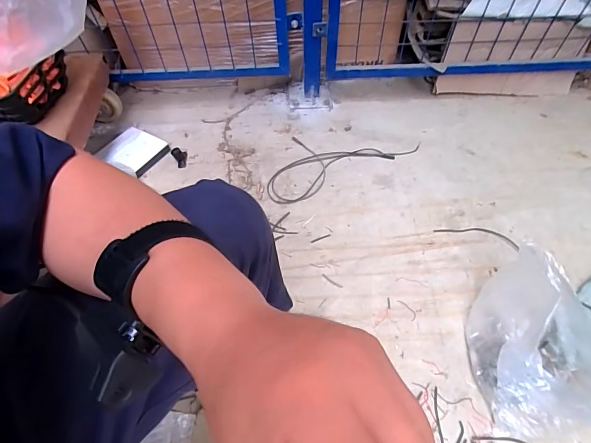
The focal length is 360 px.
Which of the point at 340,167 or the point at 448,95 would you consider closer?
the point at 340,167

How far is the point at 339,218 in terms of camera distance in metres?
0.897

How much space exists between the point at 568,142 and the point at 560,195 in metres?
0.218

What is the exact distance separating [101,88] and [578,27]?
1346 mm

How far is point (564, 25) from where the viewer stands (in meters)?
0.989

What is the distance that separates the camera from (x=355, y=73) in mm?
1081

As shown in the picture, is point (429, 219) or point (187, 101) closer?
point (429, 219)

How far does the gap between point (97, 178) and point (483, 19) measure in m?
1.089

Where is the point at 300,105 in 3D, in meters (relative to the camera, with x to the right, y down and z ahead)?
(0.017, -0.377, 1.171)

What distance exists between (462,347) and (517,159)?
59.0 cm

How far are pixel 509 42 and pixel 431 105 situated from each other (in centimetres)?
25.7

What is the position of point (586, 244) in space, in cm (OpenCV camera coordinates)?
(68.5, 5.5, 84.5)

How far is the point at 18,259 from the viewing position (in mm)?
230

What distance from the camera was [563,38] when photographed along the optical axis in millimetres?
1018

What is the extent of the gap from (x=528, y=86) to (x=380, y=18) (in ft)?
1.782

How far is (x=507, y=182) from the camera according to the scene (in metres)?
0.957

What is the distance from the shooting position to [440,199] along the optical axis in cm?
92.6

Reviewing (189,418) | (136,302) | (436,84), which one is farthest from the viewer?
(436,84)

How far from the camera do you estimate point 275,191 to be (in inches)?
38.10

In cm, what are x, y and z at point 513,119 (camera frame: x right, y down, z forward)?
(66.6, -31.1, 110.0)

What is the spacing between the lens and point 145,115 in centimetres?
117.8

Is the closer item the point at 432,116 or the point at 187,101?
the point at 432,116

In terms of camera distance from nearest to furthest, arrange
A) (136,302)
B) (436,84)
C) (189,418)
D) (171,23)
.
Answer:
(136,302), (189,418), (171,23), (436,84)
